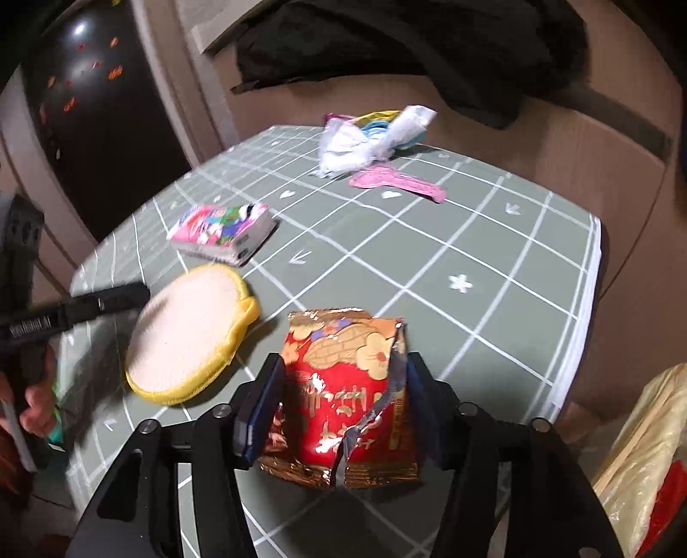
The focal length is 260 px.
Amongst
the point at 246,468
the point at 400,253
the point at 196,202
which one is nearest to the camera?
the point at 246,468

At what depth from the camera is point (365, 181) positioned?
0.240m

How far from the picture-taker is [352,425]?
0.099 meters

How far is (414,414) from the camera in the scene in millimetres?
94

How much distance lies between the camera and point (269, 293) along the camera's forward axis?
171 millimetres

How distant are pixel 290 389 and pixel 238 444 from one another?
49mm

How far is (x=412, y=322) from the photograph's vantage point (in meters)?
0.139

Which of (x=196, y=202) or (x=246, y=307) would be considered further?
(x=196, y=202)

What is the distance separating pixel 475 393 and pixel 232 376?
0.425 feet

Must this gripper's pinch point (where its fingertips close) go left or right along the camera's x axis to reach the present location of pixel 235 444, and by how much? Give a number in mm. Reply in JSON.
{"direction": "left", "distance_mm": 33}

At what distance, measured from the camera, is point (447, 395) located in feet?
0.277

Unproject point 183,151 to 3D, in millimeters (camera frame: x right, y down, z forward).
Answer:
(-1238, -1090, 1582)

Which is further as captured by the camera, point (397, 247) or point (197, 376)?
point (397, 247)

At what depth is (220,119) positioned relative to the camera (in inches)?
24.18

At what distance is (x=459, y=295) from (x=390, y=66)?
286mm

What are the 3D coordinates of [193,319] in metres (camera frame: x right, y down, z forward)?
(-0.094, 0.018, 0.147)

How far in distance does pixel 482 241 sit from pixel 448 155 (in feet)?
0.473

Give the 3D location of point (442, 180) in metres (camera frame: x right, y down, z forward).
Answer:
(0.094, -0.103, 0.219)

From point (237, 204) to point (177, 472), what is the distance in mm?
267

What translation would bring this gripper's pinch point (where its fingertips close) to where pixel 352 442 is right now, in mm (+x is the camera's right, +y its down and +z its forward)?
(3, 25, -34)

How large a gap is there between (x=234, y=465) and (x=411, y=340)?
102 millimetres

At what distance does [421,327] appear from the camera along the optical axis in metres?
0.136

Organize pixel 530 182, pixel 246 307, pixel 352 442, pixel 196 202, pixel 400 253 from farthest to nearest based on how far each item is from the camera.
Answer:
pixel 196 202
pixel 530 182
pixel 400 253
pixel 246 307
pixel 352 442

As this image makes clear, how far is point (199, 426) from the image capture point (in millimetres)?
65

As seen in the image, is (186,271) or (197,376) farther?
(186,271)

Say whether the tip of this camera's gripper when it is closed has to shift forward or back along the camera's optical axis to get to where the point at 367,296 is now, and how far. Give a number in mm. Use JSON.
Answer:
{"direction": "forward", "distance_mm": 26}

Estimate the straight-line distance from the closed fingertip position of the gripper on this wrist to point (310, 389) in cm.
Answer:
2.5
